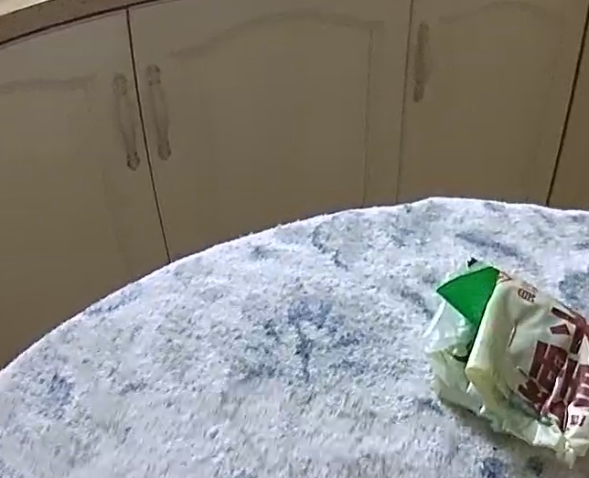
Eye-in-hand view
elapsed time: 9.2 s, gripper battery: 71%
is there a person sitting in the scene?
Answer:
no, nobody's there
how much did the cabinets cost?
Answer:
can't tell from a photo
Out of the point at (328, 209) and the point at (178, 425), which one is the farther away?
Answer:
point at (328, 209)
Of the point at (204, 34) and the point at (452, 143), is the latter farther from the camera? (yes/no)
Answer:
Yes
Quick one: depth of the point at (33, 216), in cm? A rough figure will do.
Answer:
80
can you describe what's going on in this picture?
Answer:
a crumpled plastic package with green and dark red on it sits on a rounded surface with a fuzzy white and blue covering. behind it there's a row of beige cabinet doors with handles.
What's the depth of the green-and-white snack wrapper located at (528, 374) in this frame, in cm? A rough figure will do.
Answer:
21
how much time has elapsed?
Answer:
9.2 seconds have elapsed.
